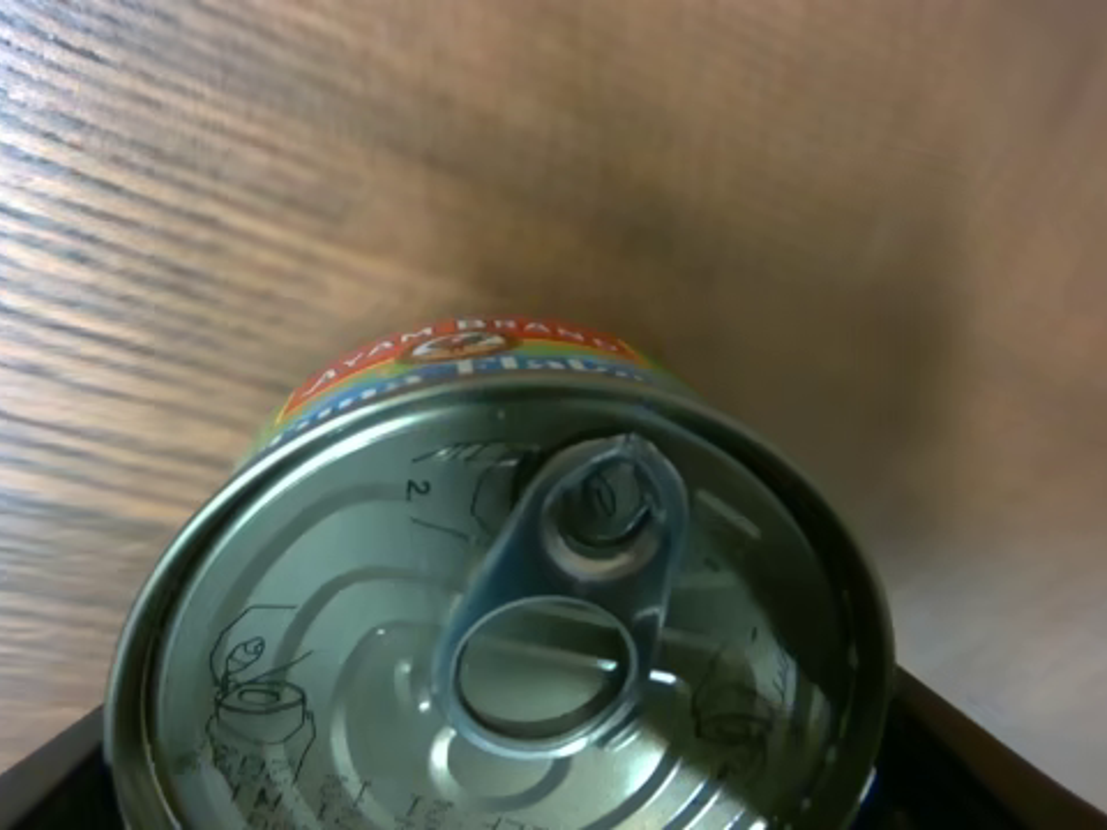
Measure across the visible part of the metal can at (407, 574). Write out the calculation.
Physical span ≈ 7.2 cm
Opposite edges: (155, 574), (870, 574)
Span in the image = 870 − 155 = 715 px
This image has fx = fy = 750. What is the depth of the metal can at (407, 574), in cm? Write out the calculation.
Distance from the camera = focal length × physical span ÷ span in the image = 750 × 7.2 ÷ 715 = 7.6 cm
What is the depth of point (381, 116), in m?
0.085
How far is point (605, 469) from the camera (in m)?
0.075
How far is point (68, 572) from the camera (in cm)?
9.5
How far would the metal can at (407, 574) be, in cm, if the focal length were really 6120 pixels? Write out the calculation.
Distance from the camera = focal length × physical span ÷ span in the image = 6120 × 7.2 ÷ 715 = 61.6 cm
